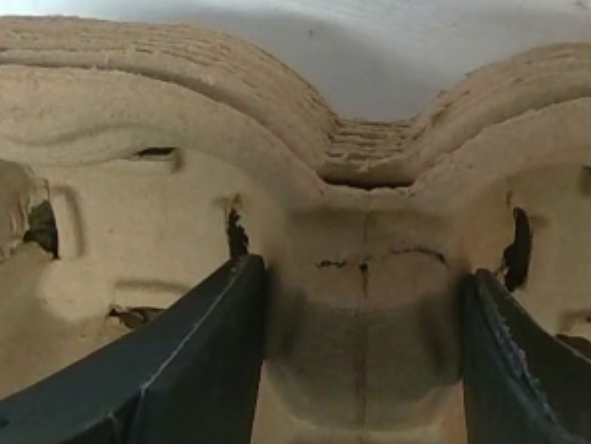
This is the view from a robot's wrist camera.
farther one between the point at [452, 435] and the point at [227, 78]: point at [452, 435]
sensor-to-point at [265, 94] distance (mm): 138
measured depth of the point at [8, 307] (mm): 188
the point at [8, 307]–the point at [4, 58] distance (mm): 73
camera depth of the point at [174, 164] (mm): 178
